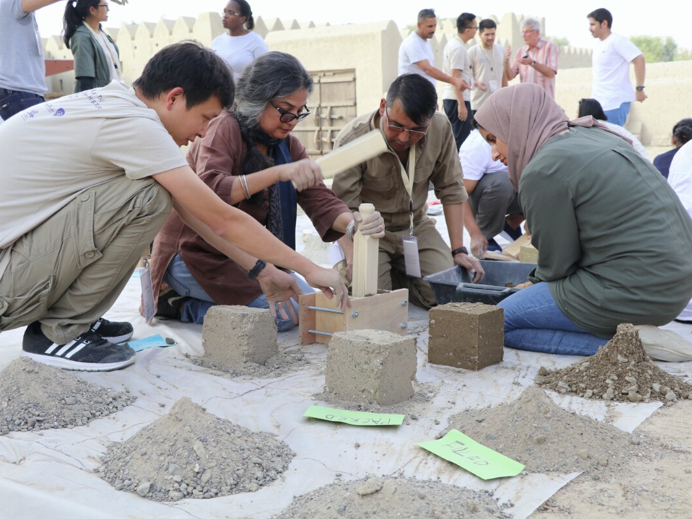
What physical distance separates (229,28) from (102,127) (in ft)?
14.0

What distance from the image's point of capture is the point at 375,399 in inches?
101

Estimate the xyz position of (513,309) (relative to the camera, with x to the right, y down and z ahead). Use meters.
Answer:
(0.81, 0.24, 3.35)

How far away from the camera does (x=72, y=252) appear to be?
269cm

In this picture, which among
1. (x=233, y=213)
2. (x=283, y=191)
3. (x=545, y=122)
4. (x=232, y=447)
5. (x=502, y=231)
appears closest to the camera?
(x=232, y=447)

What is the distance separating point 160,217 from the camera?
2753 mm

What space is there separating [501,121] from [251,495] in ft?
6.94

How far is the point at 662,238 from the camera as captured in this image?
2.94 meters

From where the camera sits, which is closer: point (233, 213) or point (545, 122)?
point (233, 213)

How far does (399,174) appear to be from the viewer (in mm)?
4101

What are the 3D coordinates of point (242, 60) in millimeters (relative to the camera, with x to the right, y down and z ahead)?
(-951, -1828, 6379)

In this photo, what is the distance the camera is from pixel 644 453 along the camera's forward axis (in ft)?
7.15

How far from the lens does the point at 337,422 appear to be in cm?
244

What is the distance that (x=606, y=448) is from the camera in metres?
2.16

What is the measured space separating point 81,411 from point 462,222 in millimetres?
2690

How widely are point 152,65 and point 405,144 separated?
62.0 inches

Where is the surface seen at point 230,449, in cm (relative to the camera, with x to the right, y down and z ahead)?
(-34, 56, 205)

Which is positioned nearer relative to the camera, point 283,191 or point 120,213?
point 120,213

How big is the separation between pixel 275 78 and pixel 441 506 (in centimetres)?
221

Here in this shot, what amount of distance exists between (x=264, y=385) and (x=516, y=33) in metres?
14.7

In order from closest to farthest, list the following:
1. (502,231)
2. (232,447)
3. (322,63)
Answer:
1. (232,447)
2. (502,231)
3. (322,63)

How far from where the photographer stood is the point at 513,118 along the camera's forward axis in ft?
10.5

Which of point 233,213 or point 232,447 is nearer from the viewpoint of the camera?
point 232,447
